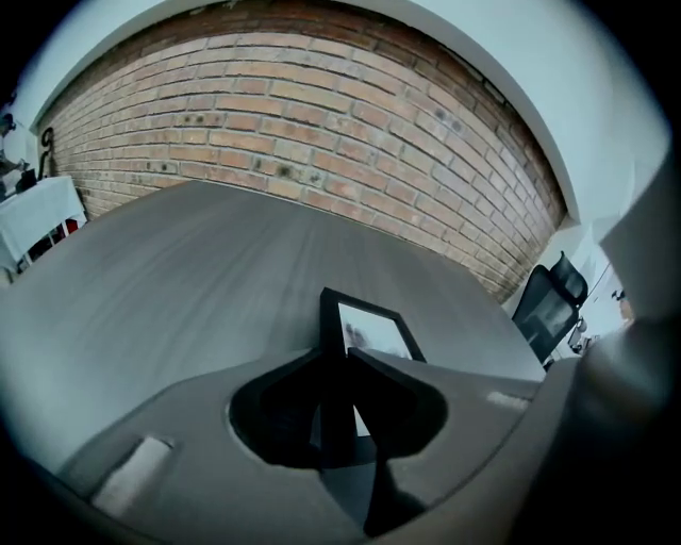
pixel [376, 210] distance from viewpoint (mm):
525
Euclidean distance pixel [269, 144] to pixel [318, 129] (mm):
154
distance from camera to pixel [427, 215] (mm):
532
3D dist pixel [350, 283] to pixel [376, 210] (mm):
369
